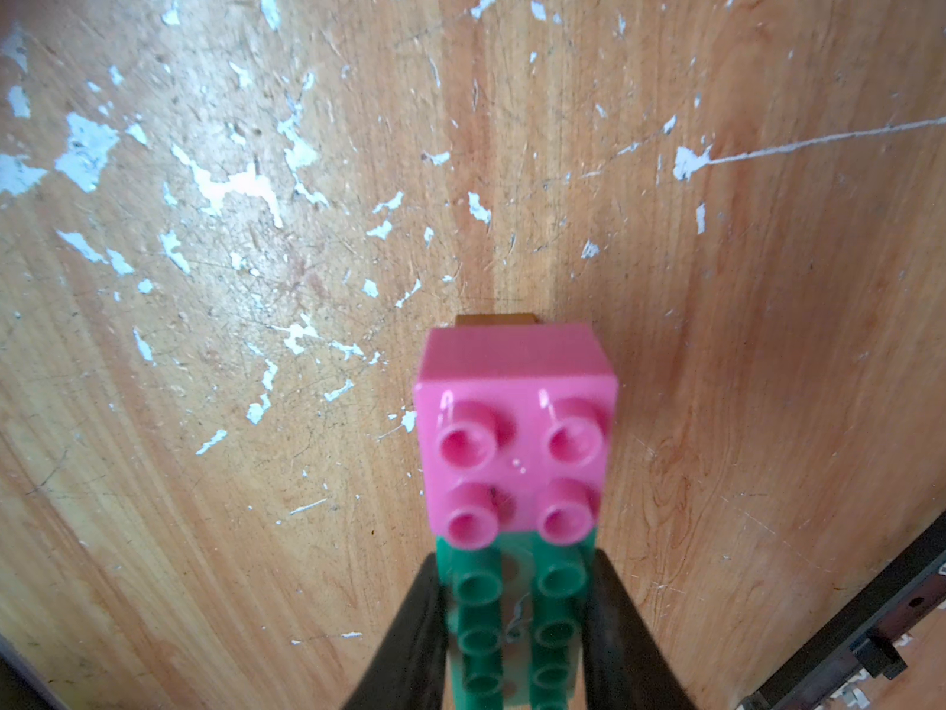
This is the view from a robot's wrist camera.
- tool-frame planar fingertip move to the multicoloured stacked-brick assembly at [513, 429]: Left 0.1 cm; up 4.8 cm
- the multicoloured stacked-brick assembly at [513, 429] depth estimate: 6.4 cm
